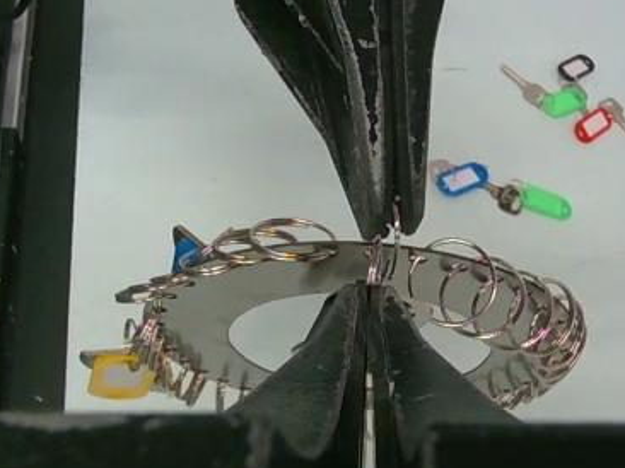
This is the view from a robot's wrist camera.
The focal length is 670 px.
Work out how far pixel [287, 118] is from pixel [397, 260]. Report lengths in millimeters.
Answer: Around 390mm.
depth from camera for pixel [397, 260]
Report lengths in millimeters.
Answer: Somewhere near 166mm.
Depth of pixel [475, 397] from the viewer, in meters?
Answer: About 0.084m.
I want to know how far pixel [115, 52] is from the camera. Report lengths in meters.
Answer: It's 0.544m away.
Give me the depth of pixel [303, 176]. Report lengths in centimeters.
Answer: Looks like 51.9cm.
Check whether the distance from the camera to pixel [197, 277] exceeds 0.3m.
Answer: No.
